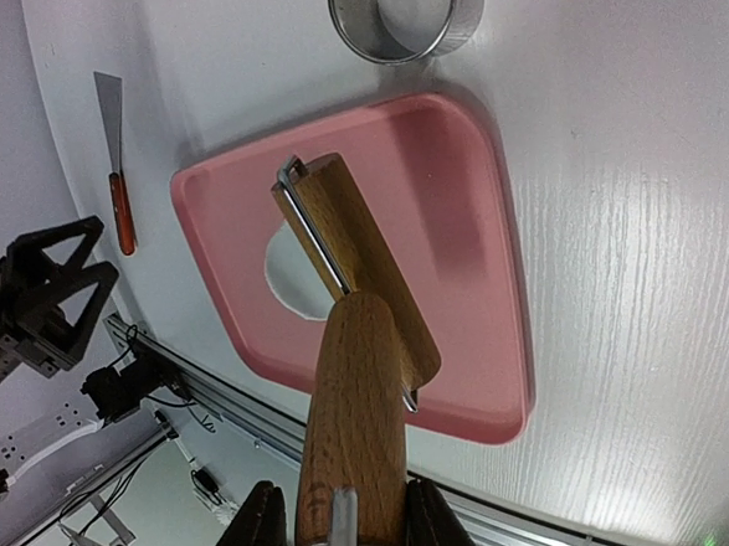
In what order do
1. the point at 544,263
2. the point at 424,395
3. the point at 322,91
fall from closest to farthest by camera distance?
1. the point at 544,263
2. the point at 322,91
3. the point at 424,395

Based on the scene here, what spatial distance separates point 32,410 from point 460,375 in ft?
2.784

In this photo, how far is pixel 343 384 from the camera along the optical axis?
0.108 m

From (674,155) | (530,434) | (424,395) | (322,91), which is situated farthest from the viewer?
(424,395)

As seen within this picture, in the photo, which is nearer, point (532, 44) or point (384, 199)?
point (532, 44)

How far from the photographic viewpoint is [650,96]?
13.4 centimetres

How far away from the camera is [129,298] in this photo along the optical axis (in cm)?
66.4

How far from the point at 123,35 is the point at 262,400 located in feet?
1.432

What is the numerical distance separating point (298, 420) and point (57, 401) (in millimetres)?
613

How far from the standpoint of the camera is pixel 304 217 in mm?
146

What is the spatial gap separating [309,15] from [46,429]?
25.06 inches

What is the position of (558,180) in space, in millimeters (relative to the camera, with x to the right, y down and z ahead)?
(87, -42, 176)

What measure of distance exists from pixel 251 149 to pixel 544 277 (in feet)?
0.689

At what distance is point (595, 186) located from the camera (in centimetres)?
16.7

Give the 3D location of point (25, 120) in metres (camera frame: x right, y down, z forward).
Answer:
(-0.613, -0.282, 0.574)

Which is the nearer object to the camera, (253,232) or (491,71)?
(491,71)

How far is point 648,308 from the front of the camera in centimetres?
17.2

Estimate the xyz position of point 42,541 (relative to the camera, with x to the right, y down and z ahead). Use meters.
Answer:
(-0.738, 0.619, 0.652)

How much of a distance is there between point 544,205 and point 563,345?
3.09 inches

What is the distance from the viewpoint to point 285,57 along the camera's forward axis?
23.5cm

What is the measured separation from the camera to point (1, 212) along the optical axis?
1.860ft

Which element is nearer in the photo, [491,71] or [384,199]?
[491,71]

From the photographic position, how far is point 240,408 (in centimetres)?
52.4
